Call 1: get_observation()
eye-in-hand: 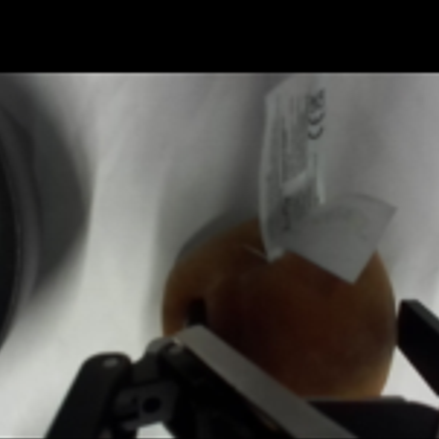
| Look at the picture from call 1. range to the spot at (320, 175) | 16.7 cm. |
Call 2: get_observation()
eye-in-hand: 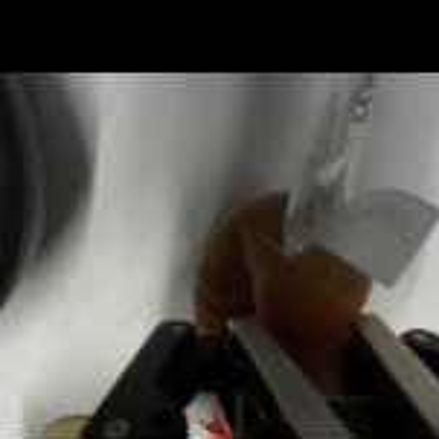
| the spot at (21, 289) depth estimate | 18.3 cm. |
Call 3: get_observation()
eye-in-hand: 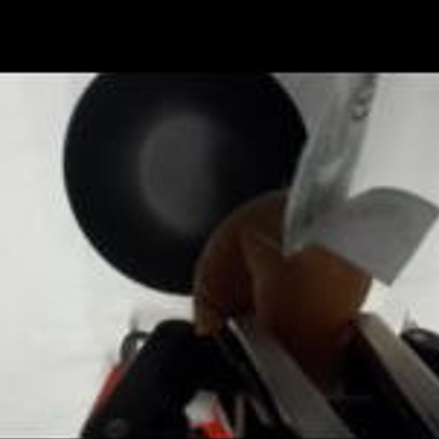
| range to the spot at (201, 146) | 30.7 cm. |
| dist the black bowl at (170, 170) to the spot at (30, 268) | 16.2 cm. |
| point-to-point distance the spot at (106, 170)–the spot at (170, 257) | 8.6 cm. |
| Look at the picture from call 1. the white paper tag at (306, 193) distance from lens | 15.1 cm. |
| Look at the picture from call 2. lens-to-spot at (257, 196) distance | 18.0 cm. |
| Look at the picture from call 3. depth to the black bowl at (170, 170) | 31.0 cm. |
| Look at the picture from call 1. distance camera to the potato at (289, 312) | 13.0 cm. |
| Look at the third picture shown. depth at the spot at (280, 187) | 28.6 cm. |
